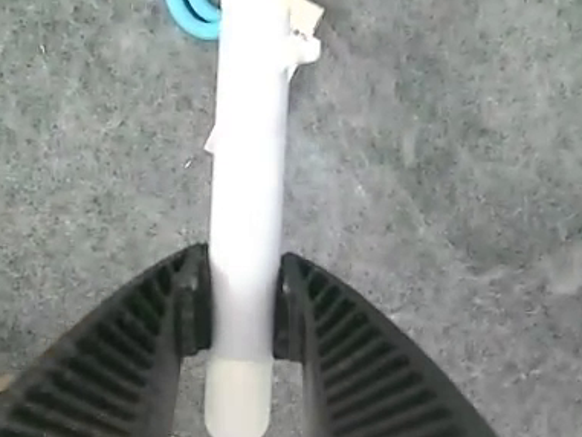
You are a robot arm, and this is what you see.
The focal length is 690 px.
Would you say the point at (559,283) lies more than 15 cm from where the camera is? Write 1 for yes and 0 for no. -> 1
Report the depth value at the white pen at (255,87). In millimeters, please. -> 122
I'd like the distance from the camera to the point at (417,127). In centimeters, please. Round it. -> 25
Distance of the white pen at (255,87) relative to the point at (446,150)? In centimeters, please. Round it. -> 14
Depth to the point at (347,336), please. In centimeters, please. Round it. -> 11
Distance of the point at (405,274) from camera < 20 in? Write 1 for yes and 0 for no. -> 1
